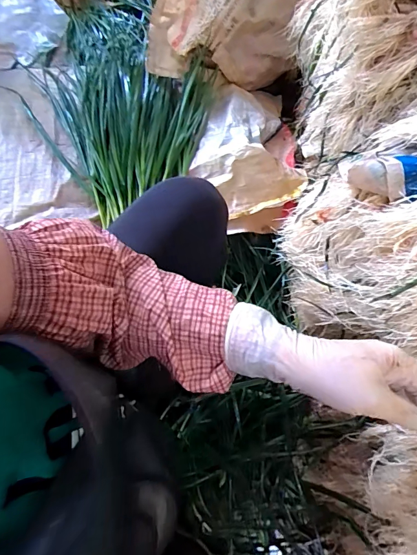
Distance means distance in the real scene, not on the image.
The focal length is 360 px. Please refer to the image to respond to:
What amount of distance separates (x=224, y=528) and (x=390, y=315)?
0.506 m

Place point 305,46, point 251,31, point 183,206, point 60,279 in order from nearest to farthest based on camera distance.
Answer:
point 60,279
point 183,206
point 305,46
point 251,31

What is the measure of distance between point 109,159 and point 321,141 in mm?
434

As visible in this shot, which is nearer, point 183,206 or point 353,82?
point 183,206

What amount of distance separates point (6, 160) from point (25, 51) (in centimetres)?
45.9

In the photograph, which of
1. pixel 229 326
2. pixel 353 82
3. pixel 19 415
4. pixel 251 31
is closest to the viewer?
pixel 19 415

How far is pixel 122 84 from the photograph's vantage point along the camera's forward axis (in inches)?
31.47

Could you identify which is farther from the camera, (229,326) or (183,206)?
(183,206)

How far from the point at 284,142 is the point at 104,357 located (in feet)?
2.288

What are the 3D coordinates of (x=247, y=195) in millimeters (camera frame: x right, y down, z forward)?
(83, -171, 725)

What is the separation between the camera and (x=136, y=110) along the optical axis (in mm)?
754

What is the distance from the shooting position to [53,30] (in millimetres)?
1002

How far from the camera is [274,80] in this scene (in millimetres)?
943

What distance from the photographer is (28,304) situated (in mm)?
280

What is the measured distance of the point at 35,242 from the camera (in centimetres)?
30.1

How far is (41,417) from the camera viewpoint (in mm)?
235

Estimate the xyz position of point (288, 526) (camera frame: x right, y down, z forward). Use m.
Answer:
(0.145, 0.435, 0.683)

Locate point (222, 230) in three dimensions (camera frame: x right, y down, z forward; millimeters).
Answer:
(20, -65, 475)

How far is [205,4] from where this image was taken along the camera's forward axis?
754mm

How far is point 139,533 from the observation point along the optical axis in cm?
41.1

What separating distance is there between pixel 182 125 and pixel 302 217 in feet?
1.137

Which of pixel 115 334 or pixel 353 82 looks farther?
pixel 353 82

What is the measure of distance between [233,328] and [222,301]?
3.3cm
